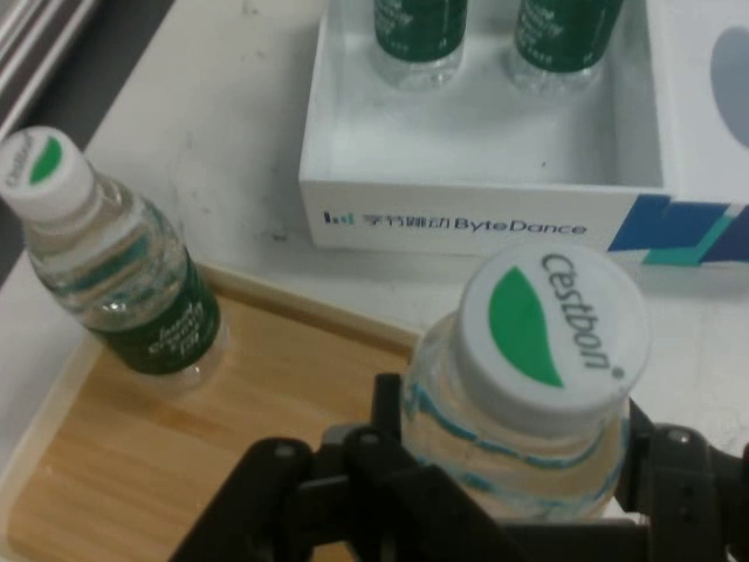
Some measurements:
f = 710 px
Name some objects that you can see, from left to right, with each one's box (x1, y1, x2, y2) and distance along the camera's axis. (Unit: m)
wooden tray: [0, 269, 415, 562], 0.391 m
white cardboard box: [300, 0, 749, 266], 0.389 m

